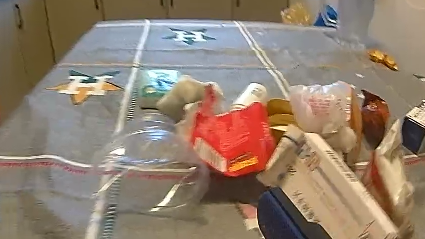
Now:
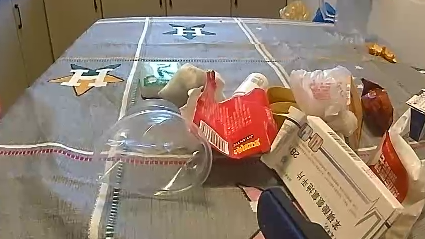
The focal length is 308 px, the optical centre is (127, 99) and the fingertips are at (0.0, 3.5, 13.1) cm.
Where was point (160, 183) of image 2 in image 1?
[156, 199]
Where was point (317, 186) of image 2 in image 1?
[312, 205]
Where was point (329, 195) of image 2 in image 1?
[324, 215]
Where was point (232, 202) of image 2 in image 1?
[227, 220]
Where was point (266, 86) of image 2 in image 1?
[265, 98]
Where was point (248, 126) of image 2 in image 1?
[245, 142]
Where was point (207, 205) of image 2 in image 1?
[202, 223]
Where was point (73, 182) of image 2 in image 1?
[69, 197]
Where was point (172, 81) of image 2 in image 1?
[170, 93]
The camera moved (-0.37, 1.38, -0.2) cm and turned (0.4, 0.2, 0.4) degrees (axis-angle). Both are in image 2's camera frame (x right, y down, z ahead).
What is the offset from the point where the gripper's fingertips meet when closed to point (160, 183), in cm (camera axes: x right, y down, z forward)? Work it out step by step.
Same point in image 1: (156, 199)
Lens distortion: too large to triangulate
Depth by eye ≈ 23.2 cm
Right of the camera ≈ 2.6 cm
Down from the camera ≈ 6.5 cm
From the fingertips = (right, down, depth) - fingertips = (2.6, 6.5, 23.2) - (0.0, 3.5, 13.1) = (2.6, 3.0, 10.1) cm
Is that point where the fingertips would close? no
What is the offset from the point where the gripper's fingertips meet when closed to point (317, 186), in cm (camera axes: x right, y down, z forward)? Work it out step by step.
Same point in image 1: (312, 205)
Lens distortion: too large to triangulate
Depth by eye ≈ 17.9 cm
Right of the camera ≈ 13.2 cm
Down from the camera ≈ 6.1 cm
From the fingertips = (right, down, depth) - fingertips = (13.2, 6.1, 17.9) - (0.0, 3.5, 13.1) = (13.2, 2.6, 4.8) cm
Is that point where the fingertips would close? no
